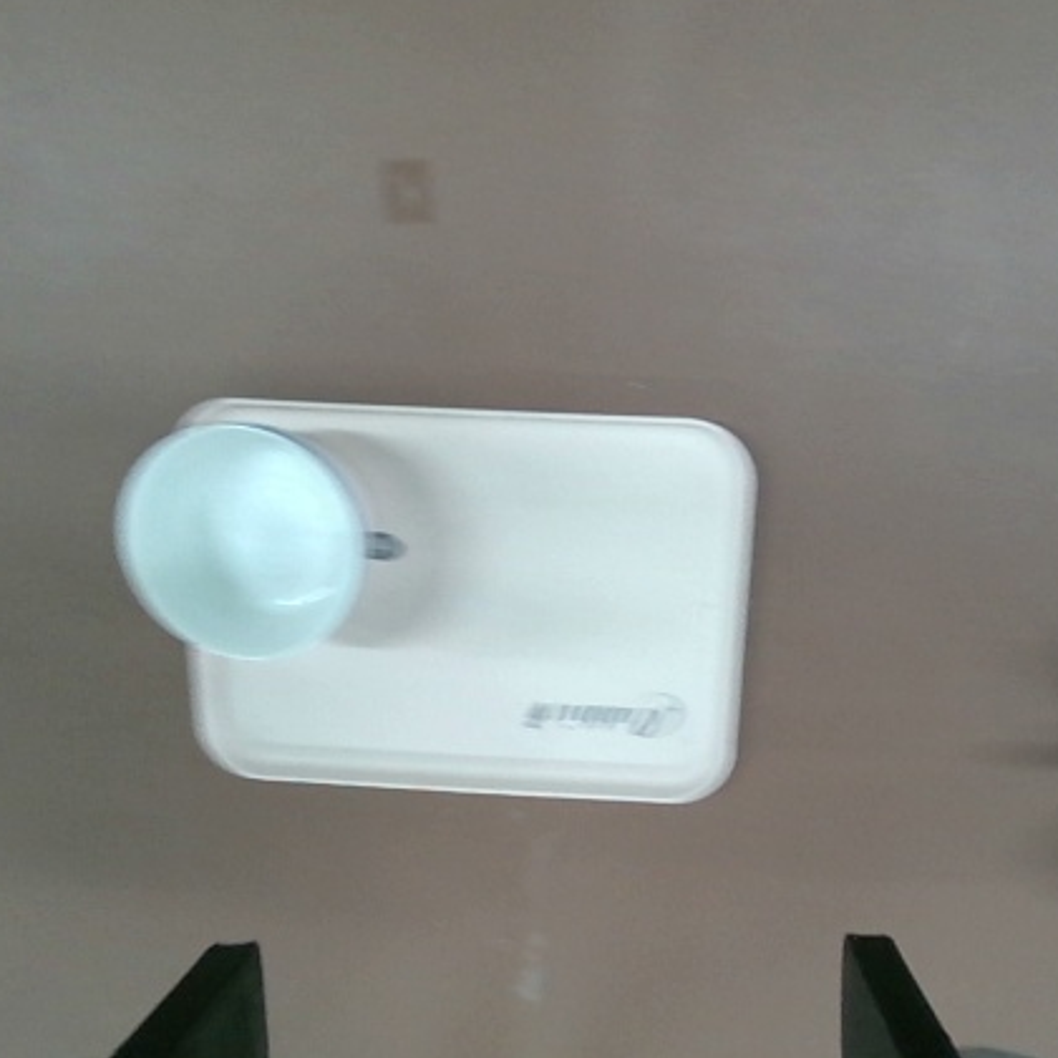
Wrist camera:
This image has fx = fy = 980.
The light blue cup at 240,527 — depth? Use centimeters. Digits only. 52.3
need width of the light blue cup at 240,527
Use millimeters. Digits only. 122
